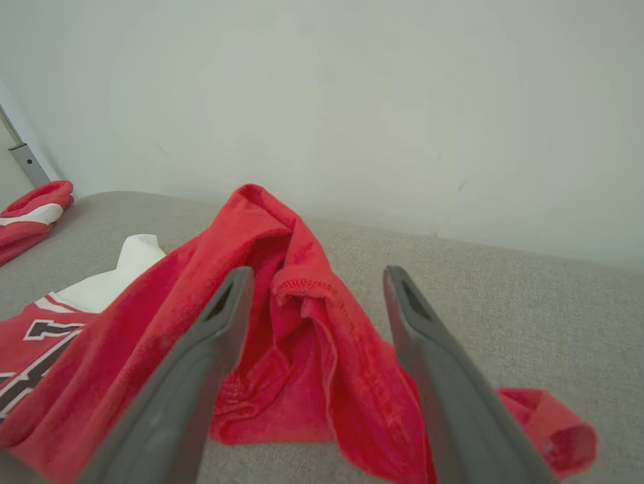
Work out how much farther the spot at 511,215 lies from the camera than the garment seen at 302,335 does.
213 mm
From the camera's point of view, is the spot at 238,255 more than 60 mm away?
yes
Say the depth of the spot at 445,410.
63 mm
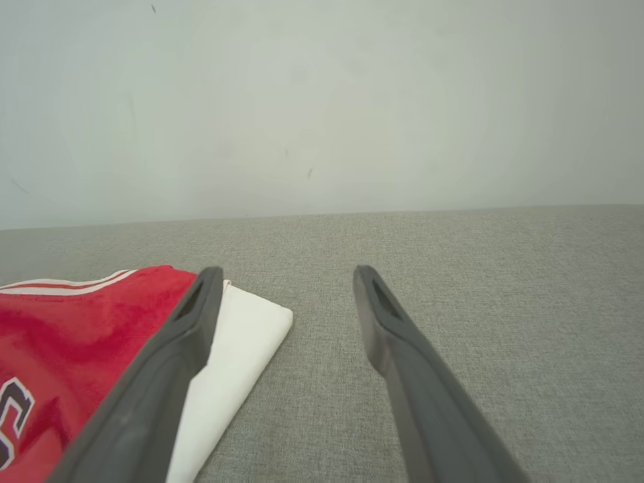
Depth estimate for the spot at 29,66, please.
436 mm
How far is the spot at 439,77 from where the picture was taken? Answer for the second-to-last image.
348 mm
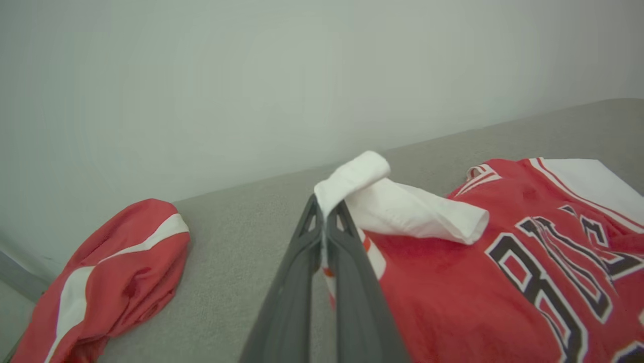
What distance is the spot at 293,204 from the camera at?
313 mm
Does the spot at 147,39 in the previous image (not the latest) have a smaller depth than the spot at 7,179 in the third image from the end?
yes
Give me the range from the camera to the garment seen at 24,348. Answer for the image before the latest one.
177 mm
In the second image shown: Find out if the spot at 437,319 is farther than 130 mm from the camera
yes
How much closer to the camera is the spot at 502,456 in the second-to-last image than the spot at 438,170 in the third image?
261 mm
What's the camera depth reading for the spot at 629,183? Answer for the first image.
318 mm
